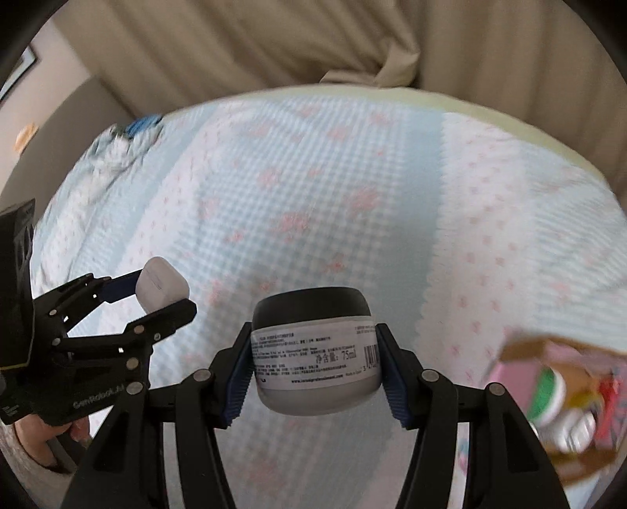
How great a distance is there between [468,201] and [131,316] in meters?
0.605

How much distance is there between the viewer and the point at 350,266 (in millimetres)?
293

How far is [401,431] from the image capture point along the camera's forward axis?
0.673ft

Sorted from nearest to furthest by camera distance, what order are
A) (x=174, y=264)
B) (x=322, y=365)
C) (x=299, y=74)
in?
(x=322, y=365) < (x=174, y=264) < (x=299, y=74)

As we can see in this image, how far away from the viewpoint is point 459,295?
24.7 centimetres

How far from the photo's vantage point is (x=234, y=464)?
8.71 inches

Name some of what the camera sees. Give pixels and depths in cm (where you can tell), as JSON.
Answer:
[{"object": "open cardboard box", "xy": [525, 349]}, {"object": "small jar", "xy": [316, 352], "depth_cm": 7.9}]

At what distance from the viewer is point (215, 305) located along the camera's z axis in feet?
1.036

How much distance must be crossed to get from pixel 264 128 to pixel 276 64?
12.65 inches

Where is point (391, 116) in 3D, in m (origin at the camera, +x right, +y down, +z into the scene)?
(0.150, -0.295, 0.380)

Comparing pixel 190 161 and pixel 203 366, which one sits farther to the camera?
pixel 190 161

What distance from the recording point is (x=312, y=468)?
0.682 ft

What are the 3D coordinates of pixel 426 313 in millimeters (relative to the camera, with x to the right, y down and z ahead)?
(129, 52, 250)

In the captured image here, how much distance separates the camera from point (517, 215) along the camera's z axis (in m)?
0.260

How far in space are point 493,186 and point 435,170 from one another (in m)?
0.102

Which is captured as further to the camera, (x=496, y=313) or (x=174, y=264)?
(x=174, y=264)

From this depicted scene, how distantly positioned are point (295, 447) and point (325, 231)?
10.95 inches

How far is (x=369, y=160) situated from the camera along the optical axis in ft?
1.143
